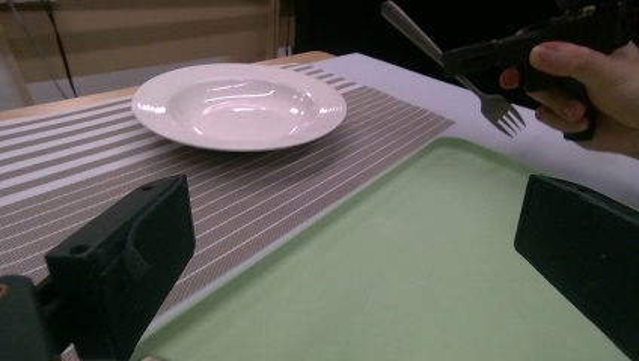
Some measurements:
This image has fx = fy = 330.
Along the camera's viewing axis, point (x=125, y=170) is 27.8 cm out.
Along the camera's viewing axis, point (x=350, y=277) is 21.0 cm out.
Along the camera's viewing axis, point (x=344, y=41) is 141.8 cm out.
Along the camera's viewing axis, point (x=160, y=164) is 29.1 cm out.
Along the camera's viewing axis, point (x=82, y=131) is 32.1 cm out.
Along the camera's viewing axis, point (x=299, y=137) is 29.3 cm out.
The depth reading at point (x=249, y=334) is 17.3 cm.
